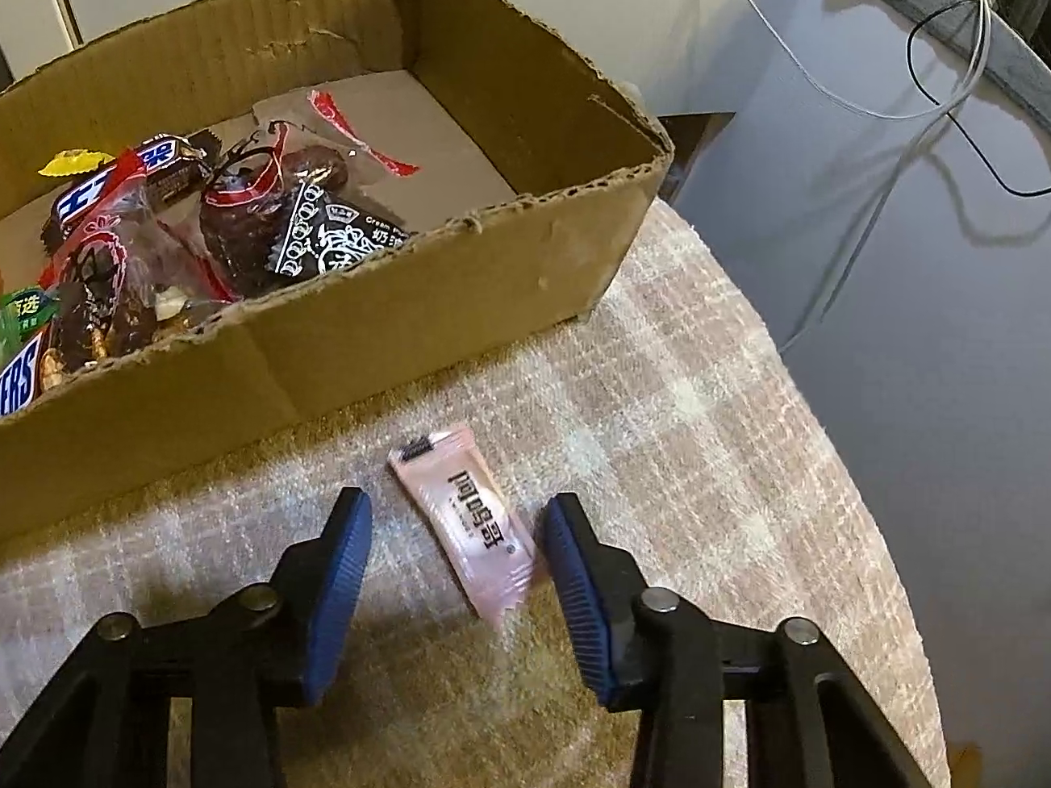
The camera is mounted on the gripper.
1. What is the length of the pink snack packet at its widest or tallest, whichever is longer?
[A] 0.096 m
[B] 0.026 m
[C] 0.050 m
[D] 0.014 m
C
2. If I'm looking through this camera, how far away is the pink snack packet?
[A] 0.249 m
[B] 0.058 m
[C] 0.120 m
[D] 0.028 m
C
3. Width of the pink snack packet please.
0.020 m.
4. For my depth test, please say which of the cardboard box and the checked cloth is the farther object.
[A] the checked cloth
[B] the cardboard box
A
